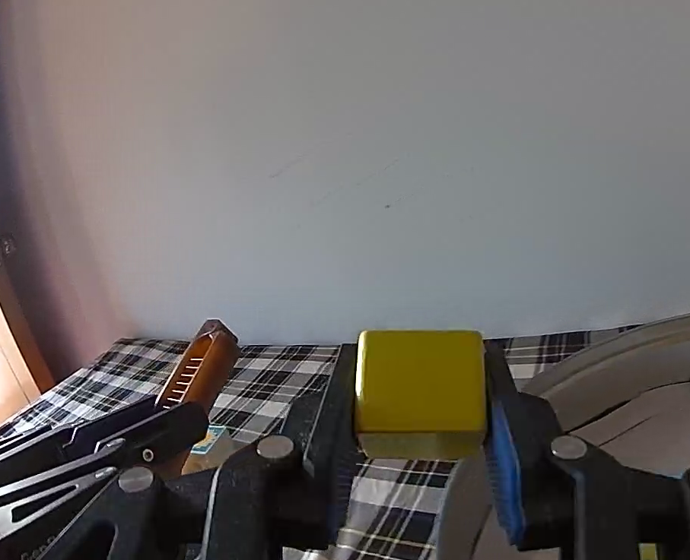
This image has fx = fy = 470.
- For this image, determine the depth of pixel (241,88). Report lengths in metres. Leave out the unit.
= 0.436
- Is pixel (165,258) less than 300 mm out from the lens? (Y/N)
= N
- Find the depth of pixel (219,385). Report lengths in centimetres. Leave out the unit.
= 20.7
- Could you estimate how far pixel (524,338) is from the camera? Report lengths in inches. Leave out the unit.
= 15.3
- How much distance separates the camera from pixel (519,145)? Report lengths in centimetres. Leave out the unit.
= 33.5
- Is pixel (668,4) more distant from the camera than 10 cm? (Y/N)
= Y
